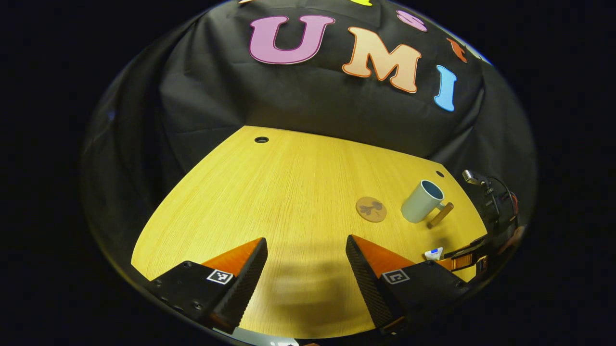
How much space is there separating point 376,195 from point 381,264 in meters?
0.313

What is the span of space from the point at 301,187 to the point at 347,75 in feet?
1.619

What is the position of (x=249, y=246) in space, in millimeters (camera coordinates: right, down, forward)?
(-51, 67, 115)

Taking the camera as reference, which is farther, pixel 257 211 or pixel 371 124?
pixel 371 124

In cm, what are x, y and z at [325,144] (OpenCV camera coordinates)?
(6.8, -14.9, 58.0)

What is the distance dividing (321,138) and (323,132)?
3.3cm

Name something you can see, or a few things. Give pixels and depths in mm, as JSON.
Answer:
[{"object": "black cloth wall", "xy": [298, 105], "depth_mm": 544}, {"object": "coaster", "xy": [371, 209], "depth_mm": 322}, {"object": "cup", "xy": [422, 202], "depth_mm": 269}]

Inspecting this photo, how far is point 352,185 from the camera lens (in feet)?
1.288

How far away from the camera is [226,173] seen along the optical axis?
355 mm

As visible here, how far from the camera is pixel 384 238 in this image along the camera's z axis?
26.6cm

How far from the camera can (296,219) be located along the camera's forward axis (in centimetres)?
28.5

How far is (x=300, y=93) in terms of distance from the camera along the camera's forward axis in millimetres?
505

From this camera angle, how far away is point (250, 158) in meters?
0.422

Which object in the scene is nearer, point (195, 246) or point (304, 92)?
point (195, 246)

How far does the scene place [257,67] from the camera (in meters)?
0.411

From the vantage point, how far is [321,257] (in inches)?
8.87

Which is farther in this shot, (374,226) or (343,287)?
(374,226)

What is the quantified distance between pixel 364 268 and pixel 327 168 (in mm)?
373
